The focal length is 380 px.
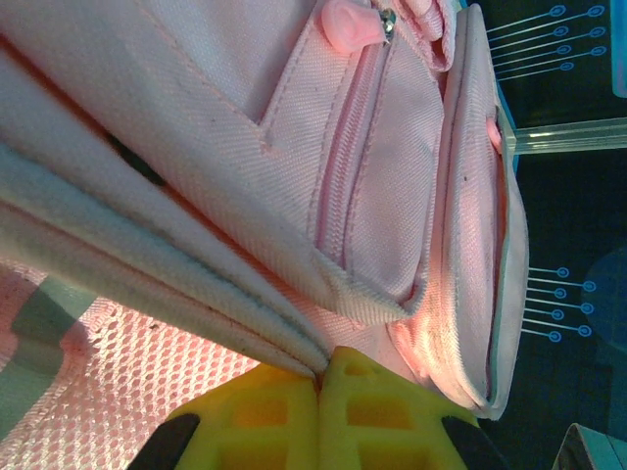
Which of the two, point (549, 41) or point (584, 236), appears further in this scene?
point (584, 236)

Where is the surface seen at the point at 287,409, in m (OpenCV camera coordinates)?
(-0.004, 0.030, 0.066)

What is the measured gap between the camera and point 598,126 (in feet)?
2.203

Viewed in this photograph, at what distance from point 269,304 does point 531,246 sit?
29.37 inches

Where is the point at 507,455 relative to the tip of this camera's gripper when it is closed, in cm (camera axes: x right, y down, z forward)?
(31.5, 32.6, 52.0)

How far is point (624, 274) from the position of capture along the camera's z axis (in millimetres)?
601

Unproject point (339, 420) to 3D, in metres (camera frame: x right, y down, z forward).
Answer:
(0.004, 0.030, 0.061)

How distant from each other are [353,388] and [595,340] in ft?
2.285

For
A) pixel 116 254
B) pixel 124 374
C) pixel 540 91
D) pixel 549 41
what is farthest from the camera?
pixel 540 91

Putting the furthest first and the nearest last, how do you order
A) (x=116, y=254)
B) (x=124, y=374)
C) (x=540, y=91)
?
(x=540, y=91) → (x=124, y=374) → (x=116, y=254)

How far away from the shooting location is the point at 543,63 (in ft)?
1.923

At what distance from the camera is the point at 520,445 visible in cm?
60.8

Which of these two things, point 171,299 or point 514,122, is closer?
point 171,299

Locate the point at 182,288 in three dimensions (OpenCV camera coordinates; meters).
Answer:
(-0.022, 0.009, 0.064)

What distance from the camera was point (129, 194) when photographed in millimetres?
59

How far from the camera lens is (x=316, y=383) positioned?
0.244 feet

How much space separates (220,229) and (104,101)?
30mm

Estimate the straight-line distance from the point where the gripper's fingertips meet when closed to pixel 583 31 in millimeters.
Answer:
646

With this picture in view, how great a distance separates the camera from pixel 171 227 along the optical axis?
0.063 m

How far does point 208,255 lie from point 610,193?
79.1 centimetres

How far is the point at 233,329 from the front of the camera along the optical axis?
0.070 metres

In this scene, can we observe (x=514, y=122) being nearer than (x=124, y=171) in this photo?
No

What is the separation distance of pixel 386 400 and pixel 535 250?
0.734 m

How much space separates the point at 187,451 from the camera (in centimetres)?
5.4

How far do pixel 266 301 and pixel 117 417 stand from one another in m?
0.043

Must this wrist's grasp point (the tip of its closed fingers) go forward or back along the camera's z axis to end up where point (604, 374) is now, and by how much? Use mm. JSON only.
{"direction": "forward", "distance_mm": 482}

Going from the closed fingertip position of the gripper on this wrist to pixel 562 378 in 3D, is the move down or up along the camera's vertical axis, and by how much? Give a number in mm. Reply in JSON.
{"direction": "down", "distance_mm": 196}
